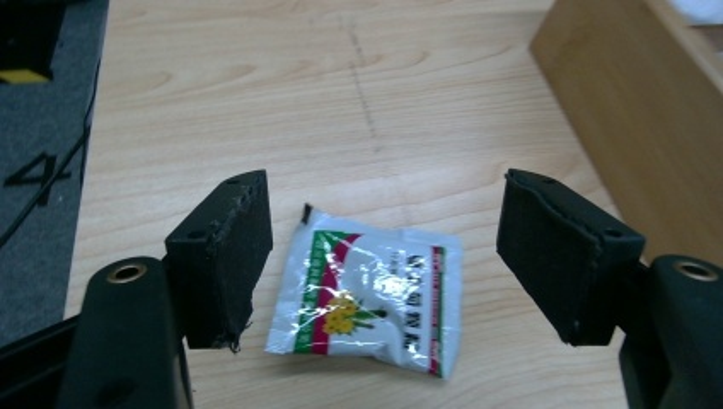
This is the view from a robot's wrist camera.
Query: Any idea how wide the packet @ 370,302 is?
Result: 0.079 m
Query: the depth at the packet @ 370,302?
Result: 0.159 m
